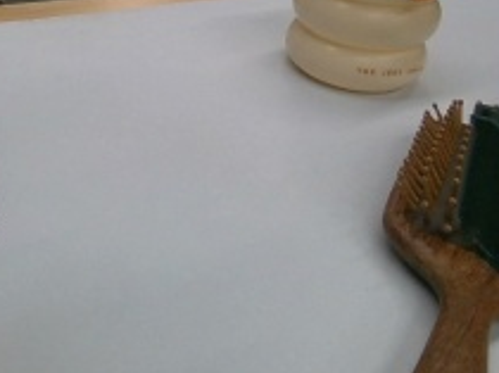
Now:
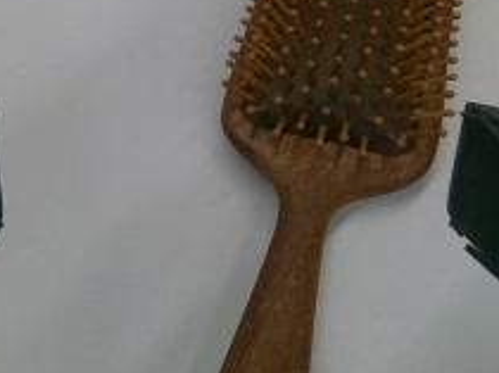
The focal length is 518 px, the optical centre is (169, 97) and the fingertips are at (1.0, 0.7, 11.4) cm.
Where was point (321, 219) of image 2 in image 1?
[487, 315]
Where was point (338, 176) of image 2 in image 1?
out of view
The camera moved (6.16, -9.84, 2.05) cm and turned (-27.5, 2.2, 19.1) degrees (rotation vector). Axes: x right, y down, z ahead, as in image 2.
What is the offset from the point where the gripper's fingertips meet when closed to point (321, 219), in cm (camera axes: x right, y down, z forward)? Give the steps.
Match in image 1: (487, 315)
Lens distortion: small
Without the rotation = (487, 315) rotated by (27.5, -2.2, -19.1) degrees = (461, -48)
Disparity in y = -48 - 219 = -267 px
Pixels from centre = -48 - 97 = -145 px
Depth = (focal length · move down - pixels from centre · move ahead) / disparity = (518 · (-9.84) - (-145) · 2.05) / (-267) = (-5097.12 - (-297.25)) / (-267) = -4799.87 / (-267) = 18.0 cm
Right of the camera = (x - centre x) · depth / focal length = (321 - 169) · 18.0 / 518 = 5.3 cm
Down from the camera = (y - centre y) · depth / focal length = (219 - 97) · 18.0 / 518 = 4.2 cm
Offset = (right, down, depth) - fingertips = (5.3, 4.2, 18.0) - (1.0, 0.7, 11.4) = (4.3, 3.5, 6.6) cm
Between the fingers? no
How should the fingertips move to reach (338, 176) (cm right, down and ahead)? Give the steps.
Match in image 1: out of view, so can't triangulate
Depth ≈ 18.7 cm
Right of the camera = (x - centre x) · depth / focal length = (338 - 169) · 18.7 / 518 = 6.1 cm
Down from the camera = (y - centre y) · depth / focal length = (176 - 97) · 18.7 / 518 = 2.9 cm
Offset = (right, down, depth) - fingertips = (6.1, 2.9, 18.7) - (1.0, 0.7, 11.4) = (5.1, 2.2, 7.3) cm
Between the fingers? no
